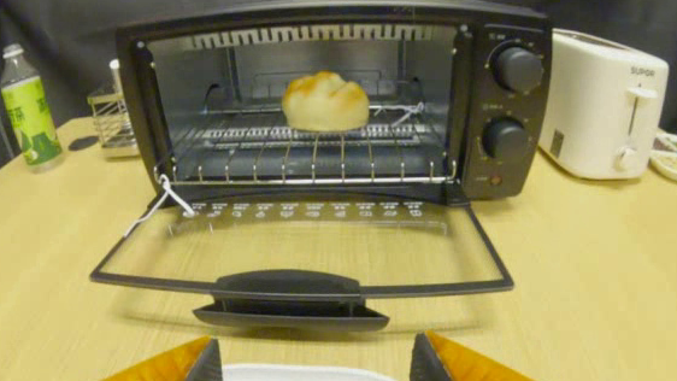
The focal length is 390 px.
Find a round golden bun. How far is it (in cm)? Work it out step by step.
Pixel: (323, 99)
Edges: (282, 104), (367, 99)
Size in the image = √((367 − 282)² + (104 − 99)²) = 85 px
Real size ≈ 7.3 cm
Depth = focal length × real size / size in the image = 390 × 7.3 / 85 = 33.5 cm
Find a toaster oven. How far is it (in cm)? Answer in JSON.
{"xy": [301, 223], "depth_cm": 32.5}
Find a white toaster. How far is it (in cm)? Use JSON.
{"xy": [606, 75], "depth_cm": 29.1}
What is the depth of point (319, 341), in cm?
21.7
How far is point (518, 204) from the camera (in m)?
0.338
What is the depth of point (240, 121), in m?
0.432
